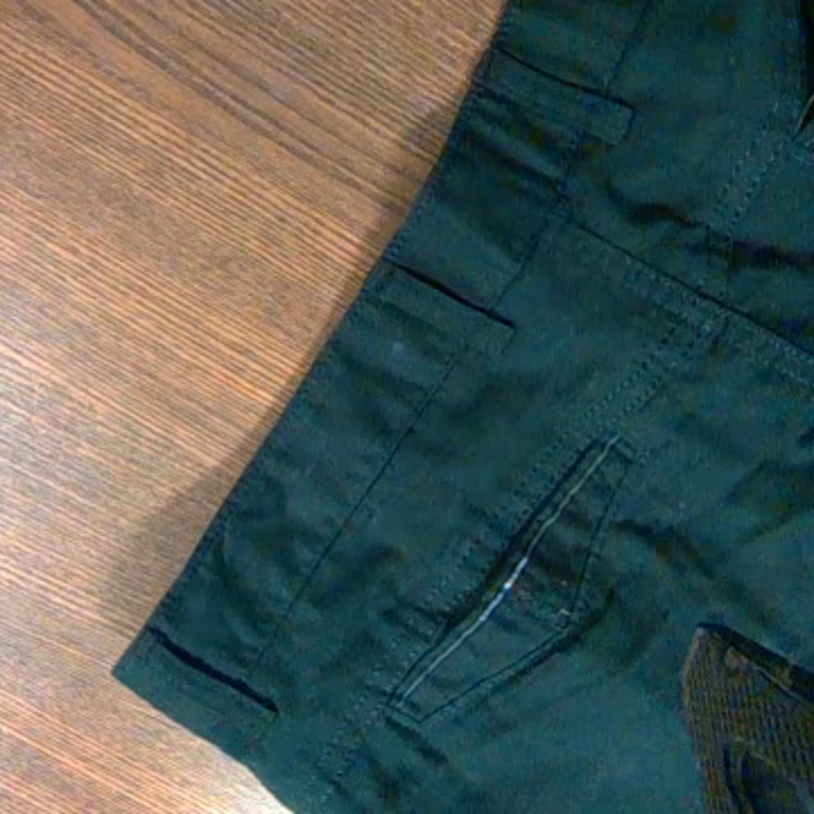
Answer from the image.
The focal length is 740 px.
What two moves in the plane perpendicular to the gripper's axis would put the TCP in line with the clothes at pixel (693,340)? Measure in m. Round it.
To center the clothes at pixel (693,340) on the tool axis, the gripper moves 0.13 m to the right and 0.02 m down.
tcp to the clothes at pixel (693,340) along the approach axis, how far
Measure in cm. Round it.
18 cm in the pointing direction.
